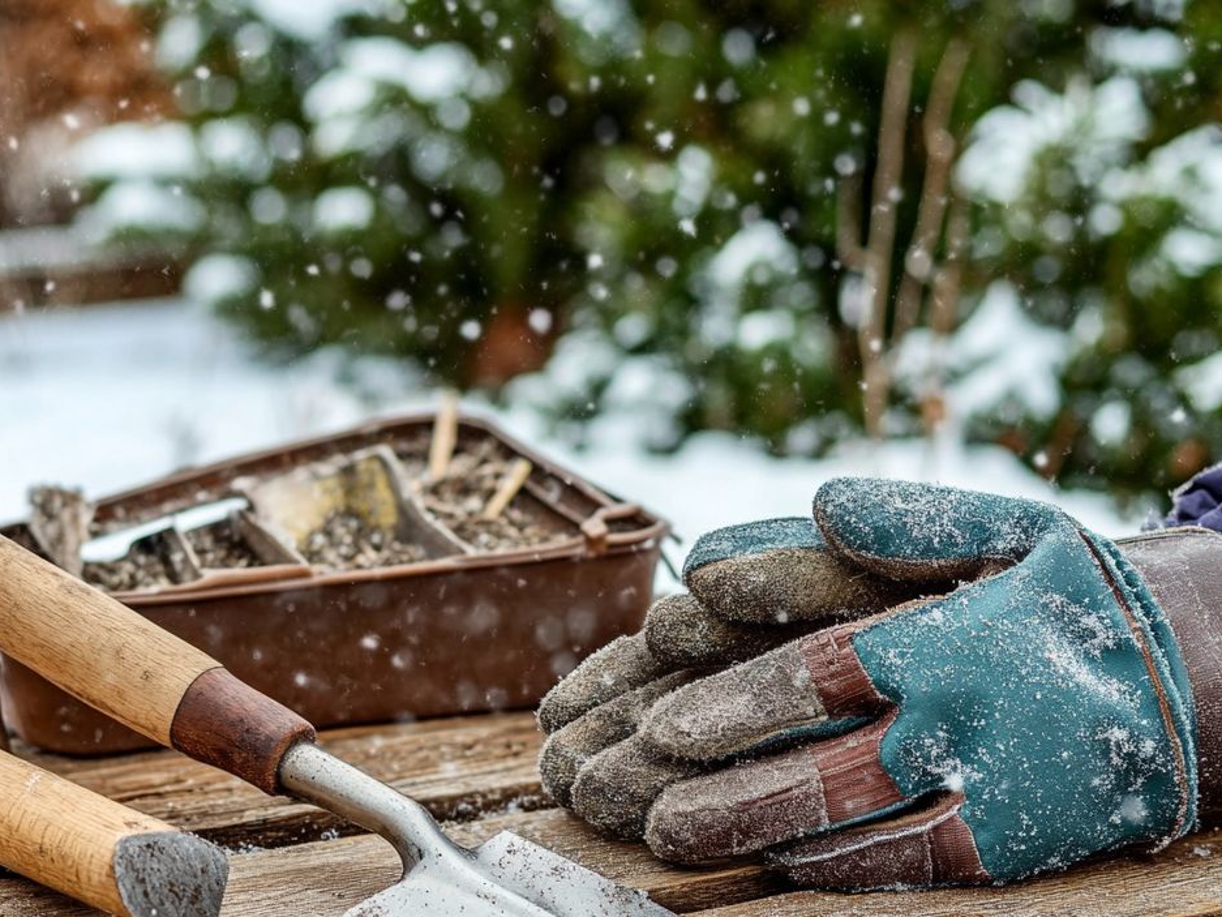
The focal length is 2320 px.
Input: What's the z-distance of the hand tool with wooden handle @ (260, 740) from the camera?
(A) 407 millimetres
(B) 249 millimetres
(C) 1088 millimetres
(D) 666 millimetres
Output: (D) 666 millimetres
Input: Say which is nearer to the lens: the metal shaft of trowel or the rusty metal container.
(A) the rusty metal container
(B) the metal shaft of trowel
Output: (B) the metal shaft of trowel
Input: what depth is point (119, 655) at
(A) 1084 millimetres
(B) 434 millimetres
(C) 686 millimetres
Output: (C) 686 millimetres
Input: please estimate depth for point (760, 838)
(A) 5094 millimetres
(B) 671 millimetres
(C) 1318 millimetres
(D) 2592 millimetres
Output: (B) 671 millimetres
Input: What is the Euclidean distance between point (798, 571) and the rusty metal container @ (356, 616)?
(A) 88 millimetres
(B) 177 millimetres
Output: (B) 177 millimetres
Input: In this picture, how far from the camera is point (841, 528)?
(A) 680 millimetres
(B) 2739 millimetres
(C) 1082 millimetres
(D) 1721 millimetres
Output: (A) 680 millimetres
